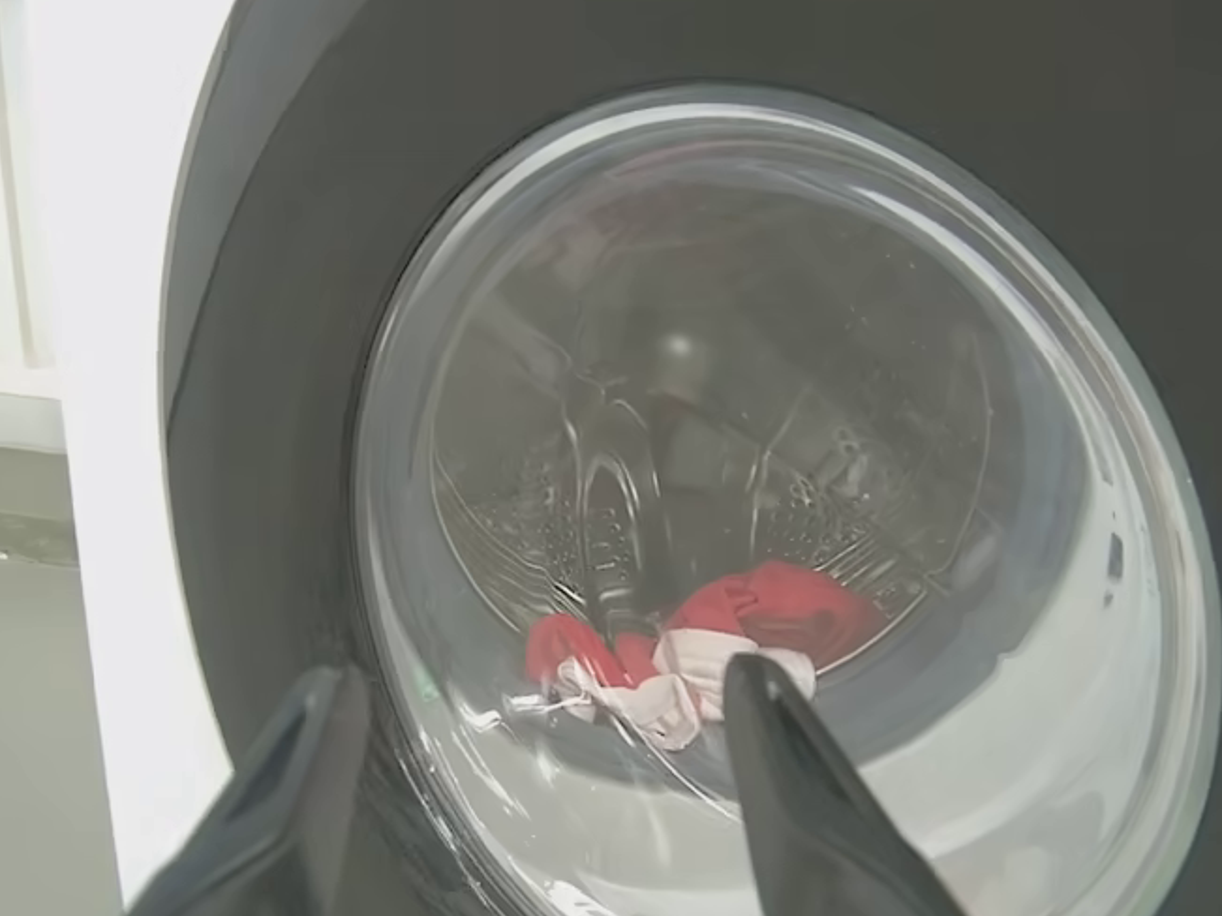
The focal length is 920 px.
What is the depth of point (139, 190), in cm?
37.3
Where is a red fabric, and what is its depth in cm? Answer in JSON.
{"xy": [778, 605], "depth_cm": 52.3}
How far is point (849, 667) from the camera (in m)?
0.512
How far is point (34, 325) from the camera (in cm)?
121.6
